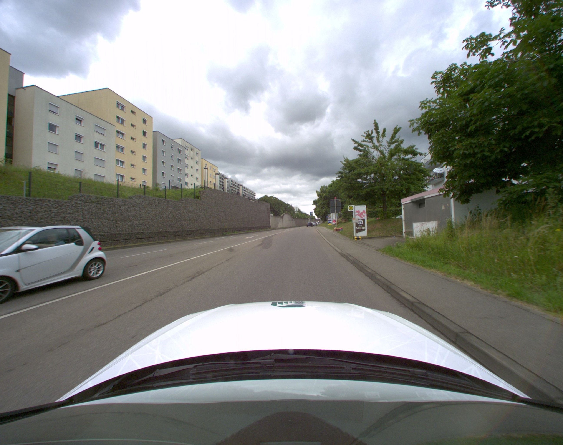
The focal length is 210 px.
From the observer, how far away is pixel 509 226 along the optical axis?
241 inches

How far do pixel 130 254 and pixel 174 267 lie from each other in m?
5.03

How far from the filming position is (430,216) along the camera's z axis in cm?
1151

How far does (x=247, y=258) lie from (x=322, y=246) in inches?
204

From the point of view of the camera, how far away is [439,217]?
1075 centimetres

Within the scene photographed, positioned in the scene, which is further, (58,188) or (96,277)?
(58,188)

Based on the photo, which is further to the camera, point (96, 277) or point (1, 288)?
point (96, 277)

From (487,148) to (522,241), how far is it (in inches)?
120

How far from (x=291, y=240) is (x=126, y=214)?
12.4 m

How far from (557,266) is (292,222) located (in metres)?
71.5

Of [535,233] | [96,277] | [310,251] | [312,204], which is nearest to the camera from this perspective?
[535,233]

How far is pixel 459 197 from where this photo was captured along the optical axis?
8.38 meters

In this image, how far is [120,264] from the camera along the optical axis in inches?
306

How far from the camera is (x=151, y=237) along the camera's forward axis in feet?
56.7

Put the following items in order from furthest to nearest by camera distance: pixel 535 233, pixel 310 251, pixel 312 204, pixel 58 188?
pixel 312 204 → pixel 58 188 → pixel 310 251 → pixel 535 233

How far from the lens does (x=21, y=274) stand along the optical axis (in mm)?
4397

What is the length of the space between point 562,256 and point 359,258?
448cm

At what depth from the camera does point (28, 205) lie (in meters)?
10.4

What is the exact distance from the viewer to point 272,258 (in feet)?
28.7

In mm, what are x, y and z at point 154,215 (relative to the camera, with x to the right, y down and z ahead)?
(-11230, -466, 18060)

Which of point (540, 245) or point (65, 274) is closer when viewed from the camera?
point (540, 245)

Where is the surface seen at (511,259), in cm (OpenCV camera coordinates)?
(480, 80, 447)

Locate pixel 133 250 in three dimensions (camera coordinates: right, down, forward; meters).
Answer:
(-8.98, 1.71, 12.42)
